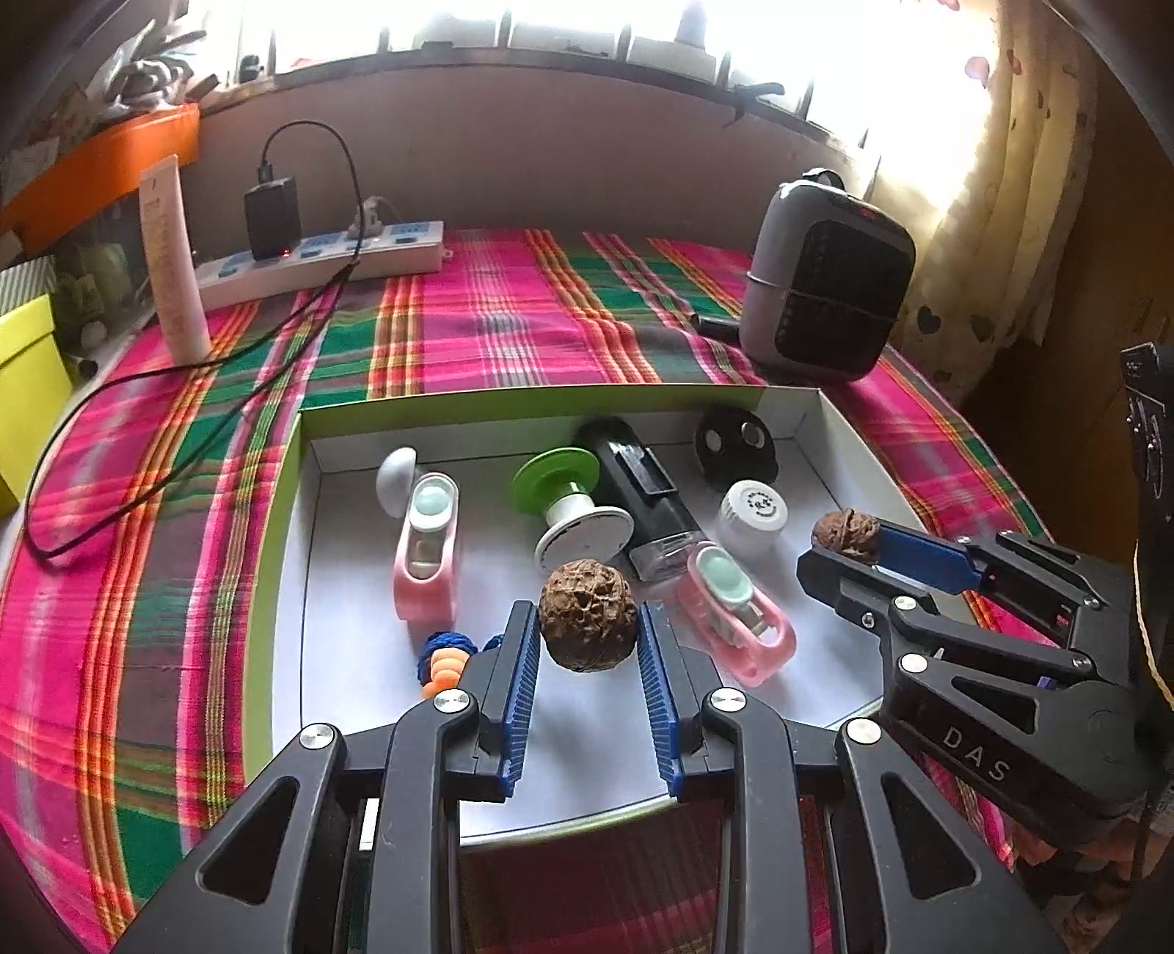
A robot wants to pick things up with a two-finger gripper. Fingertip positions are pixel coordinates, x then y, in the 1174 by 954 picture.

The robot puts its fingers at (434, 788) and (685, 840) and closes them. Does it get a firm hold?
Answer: Yes

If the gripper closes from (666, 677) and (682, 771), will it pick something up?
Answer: No

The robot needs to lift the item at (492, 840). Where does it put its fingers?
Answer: [[546, 783], [570, 870]]

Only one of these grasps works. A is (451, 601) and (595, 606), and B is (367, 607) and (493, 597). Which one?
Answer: B

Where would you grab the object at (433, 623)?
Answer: [[366, 582], [497, 554]]

